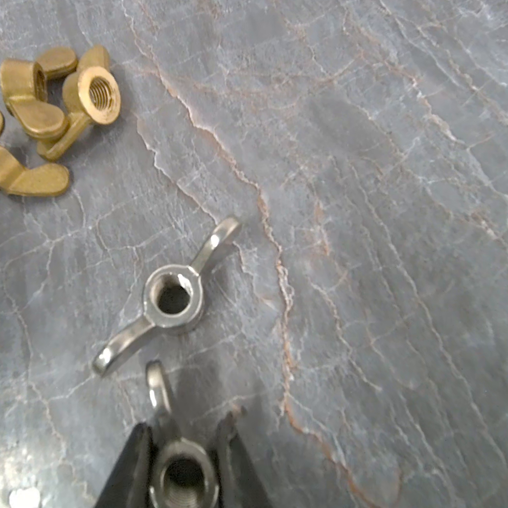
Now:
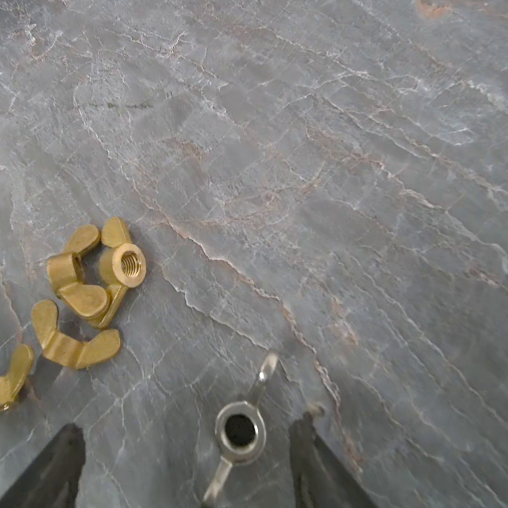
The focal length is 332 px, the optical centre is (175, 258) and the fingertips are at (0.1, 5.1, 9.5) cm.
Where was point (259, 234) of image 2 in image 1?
[257, 115]
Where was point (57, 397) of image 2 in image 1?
out of view
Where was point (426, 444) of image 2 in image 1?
[368, 370]
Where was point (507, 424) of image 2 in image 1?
[459, 373]
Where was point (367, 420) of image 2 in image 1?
[314, 331]
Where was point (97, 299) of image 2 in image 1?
[51, 118]
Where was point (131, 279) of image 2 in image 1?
[97, 113]
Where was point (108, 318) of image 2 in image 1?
[60, 148]
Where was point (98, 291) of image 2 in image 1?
[55, 112]
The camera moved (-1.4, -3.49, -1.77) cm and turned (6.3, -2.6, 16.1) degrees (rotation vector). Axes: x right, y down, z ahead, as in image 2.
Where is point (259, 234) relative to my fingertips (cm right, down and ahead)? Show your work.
In image 1: (257, 115)
Lens distortion: small
Corrected for the turn = (257, 115) rotated by (-6.3, 2.6, -16.1) degrees = (232, 137)
Disparity in y = 137 - 234 = -97 px
Pixels from centre = 137 - 258 = -121 px
Depth = (focal length · move down - pixels from centre · move ahead) / disparity = (332 · (-3.49) - (-121) · (-1.77)) / (-97) = (-1158.68 - 214.17) / (-97) = -1372.85 / (-97) = 14.2 cm
Right of the camera = (x - centre x) · depth / focal length = (259 - 175) · 14.2 / 332 = 3.6 cm
Down from the camera = (y - centre y) · depth / focal length = (234 - 258) · 14.2 / 332 = -1.0 cm
From the fingertips = (right, down, depth) - fingertips = (3.6, -1.0, 14.2) - (0.1, 5.1, 9.5) = (3.5, -6.1, 4.7) cm
If I closed now, would that point be between the fingertips? no
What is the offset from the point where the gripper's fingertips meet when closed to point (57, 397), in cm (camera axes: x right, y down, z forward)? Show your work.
In image 1: out of view, so can't triangulate
Depth by eye ≈ 14.1 cm
Right of the camera ≈ -5.0 cm
Down from the camera ≈ 5.5 cm
From the fingertips = (right, down, depth) - fingertips = (-5.0, 5.5, 14.1) - (0.1, 5.1, 9.5) = (-5.1, 0.4, 4.6) cm
If I closed now, would that point be between the fingertips? no
